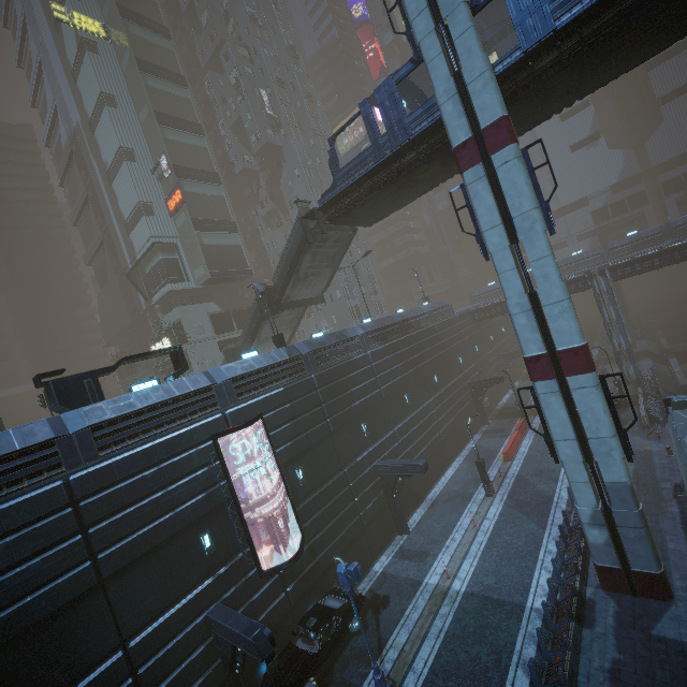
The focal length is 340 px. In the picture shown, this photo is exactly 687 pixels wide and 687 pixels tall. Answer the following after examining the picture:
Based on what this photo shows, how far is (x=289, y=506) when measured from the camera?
57.4 ft

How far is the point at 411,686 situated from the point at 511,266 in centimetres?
1662

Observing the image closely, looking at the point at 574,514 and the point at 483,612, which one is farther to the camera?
the point at 574,514

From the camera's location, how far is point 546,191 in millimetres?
67312

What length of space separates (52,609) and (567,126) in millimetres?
87361

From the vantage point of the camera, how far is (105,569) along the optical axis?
1158 centimetres

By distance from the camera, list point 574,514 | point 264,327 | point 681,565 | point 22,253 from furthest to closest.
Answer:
point 22,253 > point 264,327 > point 574,514 > point 681,565

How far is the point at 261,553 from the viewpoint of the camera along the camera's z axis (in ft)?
51.2

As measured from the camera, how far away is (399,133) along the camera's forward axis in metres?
16.4

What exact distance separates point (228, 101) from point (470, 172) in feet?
163

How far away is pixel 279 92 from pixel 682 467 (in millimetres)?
58076

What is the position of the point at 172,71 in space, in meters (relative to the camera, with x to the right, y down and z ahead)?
(-19.58, -31.12, 39.28)

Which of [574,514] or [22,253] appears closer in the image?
[574,514]

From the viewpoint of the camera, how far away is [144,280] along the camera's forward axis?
40.1 m

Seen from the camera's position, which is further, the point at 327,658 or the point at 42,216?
the point at 42,216

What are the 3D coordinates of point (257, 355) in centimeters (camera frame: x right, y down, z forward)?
(-486, 69, 1931)

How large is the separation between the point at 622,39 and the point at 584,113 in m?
66.7

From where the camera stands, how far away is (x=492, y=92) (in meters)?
12.8

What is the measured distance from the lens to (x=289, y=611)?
16.1 metres

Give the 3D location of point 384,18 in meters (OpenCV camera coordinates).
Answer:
(8.93, -70.13, 74.19)

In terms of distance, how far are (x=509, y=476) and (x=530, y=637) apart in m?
12.8

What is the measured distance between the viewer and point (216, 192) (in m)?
39.8

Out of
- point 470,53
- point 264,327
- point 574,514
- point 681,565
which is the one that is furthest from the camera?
point 264,327
